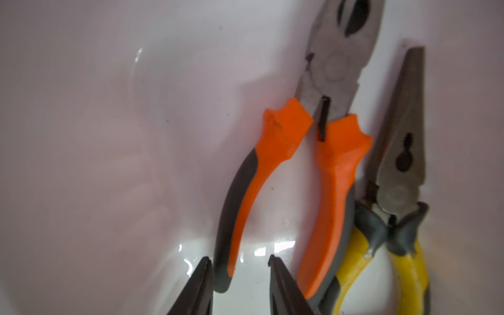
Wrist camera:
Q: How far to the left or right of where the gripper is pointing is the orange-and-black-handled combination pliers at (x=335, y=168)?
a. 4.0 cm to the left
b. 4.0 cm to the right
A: b. 4.0 cm to the right
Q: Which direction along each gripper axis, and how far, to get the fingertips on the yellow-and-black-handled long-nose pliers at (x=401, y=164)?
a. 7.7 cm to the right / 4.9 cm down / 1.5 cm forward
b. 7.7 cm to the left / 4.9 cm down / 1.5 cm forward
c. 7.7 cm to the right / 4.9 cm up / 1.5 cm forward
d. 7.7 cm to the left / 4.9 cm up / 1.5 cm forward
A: c. 7.7 cm to the right / 4.9 cm up / 1.5 cm forward
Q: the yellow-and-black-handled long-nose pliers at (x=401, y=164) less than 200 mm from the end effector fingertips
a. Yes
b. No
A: a. Yes
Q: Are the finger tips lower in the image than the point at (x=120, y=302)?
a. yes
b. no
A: b. no
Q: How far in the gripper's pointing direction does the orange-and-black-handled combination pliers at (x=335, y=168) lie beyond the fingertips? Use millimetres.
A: 8 mm
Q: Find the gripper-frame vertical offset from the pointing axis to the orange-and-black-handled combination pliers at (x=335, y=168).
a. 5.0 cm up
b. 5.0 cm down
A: a. 5.0 cm up
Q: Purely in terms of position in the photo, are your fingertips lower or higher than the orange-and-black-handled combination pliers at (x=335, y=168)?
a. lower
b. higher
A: a. lower
